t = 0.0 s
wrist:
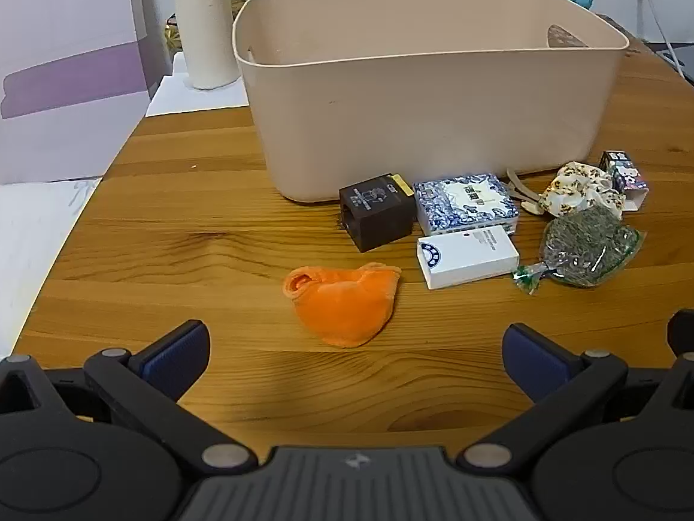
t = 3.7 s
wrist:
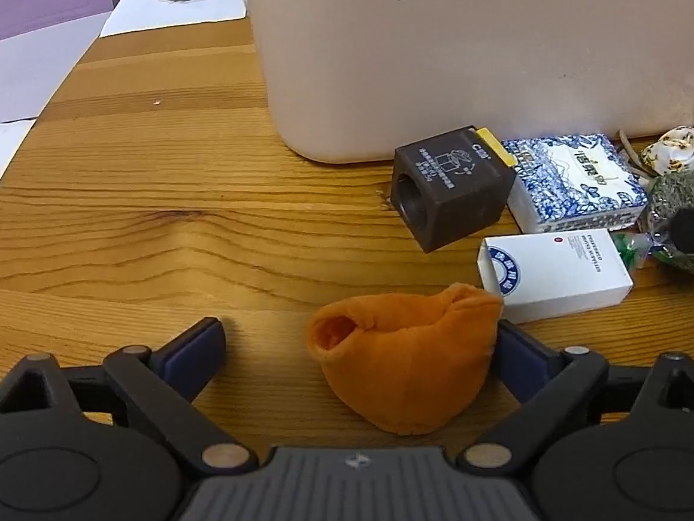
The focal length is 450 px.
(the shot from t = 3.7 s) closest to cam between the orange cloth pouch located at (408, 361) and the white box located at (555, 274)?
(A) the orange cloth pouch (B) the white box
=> (A)
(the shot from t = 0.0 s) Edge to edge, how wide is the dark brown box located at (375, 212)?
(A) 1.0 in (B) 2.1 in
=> (B)
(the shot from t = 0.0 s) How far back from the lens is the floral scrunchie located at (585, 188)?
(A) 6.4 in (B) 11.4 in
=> (B)
